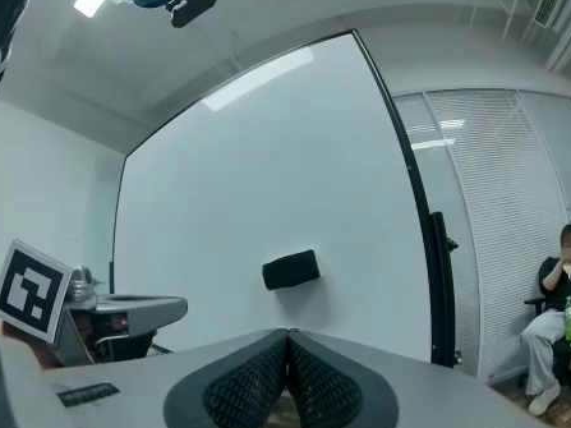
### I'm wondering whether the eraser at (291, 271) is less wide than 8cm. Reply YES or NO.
YES.

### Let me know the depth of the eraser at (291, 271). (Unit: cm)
Roughly 33cm.

